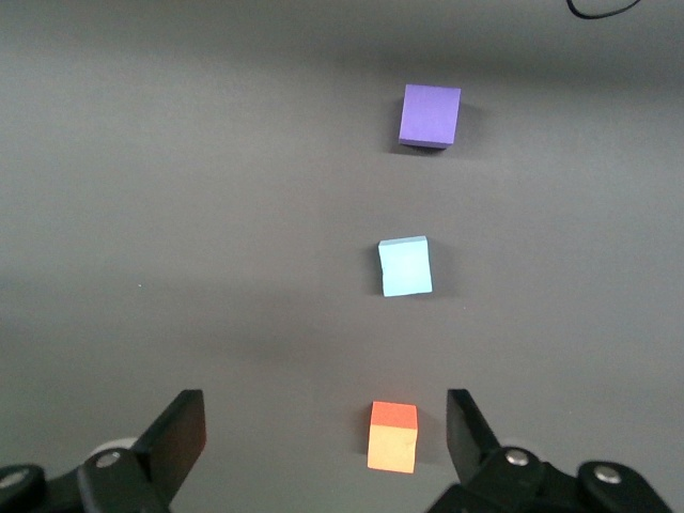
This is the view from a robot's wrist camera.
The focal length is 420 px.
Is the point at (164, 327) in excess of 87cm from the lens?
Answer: No
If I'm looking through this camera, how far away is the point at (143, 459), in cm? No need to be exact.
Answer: Depth: 12cm.
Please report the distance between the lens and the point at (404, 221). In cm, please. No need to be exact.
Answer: Its depth is about 54cm.
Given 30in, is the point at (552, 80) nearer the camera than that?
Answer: Yes
